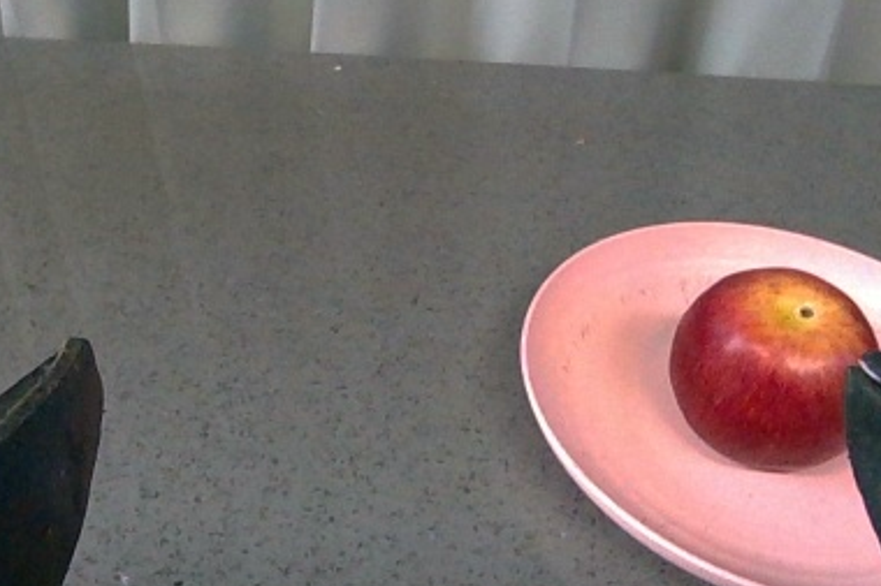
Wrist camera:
Question: in the photo, does the apple have to go down or up to get to the plate at x=743, y=536?
A) down B) up
Answer: A) down

Question: From the camera's view, does the plate at x=743, y=536 sit left or right of the gripper?
A) left B) right
Answer: B) right

Question: Which way in the frame, right or left, does the apple need to be nudged to align with the gripper?
A) right B) left
Answer: B) left

